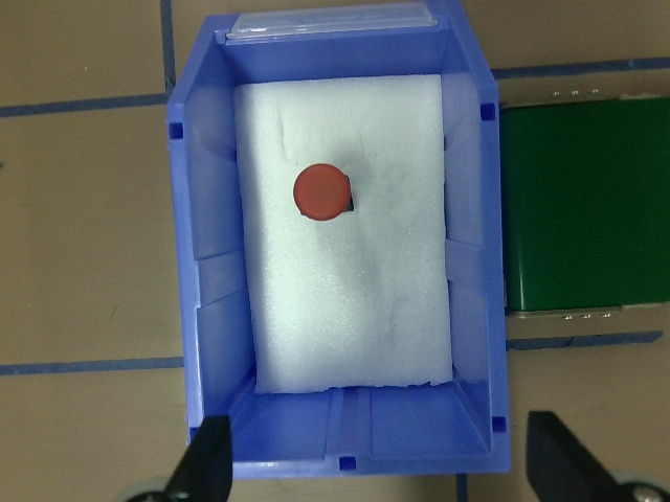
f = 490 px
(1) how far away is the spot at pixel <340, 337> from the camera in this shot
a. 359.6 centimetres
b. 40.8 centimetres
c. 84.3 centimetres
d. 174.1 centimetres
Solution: b. 40.8 centimetres
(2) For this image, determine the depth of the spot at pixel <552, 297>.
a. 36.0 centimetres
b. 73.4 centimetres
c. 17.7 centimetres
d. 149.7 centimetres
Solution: a. 36.0 centimetres
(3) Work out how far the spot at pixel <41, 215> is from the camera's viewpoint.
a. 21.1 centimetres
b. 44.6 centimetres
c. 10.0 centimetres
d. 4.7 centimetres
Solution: b. 44.6 centimetres
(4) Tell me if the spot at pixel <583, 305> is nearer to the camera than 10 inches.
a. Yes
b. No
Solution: b. No
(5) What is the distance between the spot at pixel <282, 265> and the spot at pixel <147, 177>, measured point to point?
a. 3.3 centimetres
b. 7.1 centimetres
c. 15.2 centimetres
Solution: c. 15.2 centimetres
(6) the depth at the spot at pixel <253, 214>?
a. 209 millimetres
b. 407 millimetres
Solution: b. 407 millimetres
